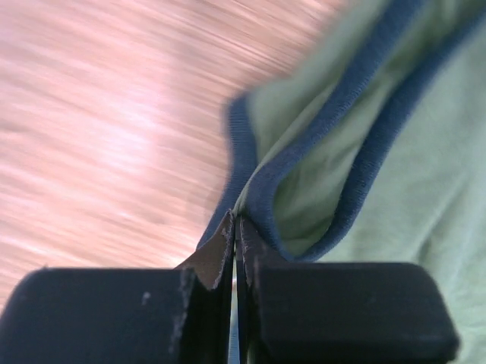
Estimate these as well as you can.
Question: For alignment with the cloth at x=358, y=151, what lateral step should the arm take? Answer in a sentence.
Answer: I need to move sideways to line up with the cloth at x=358, y=151, and the move is 7.0 centimeters to the right.

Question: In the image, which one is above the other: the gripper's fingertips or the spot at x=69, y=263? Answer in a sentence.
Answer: In the image, the gripper's fingertips are above the spot at x=69, y=263.

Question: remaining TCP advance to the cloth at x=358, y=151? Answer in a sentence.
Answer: Depth-wise, along the approach, the cloth at x=358, y=151 lies in front of the fingers by 4.2 centimeters.

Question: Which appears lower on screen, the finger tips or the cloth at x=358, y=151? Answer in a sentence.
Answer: In the picture, the finger tips appear lower than the cloth at x=358, y=151.

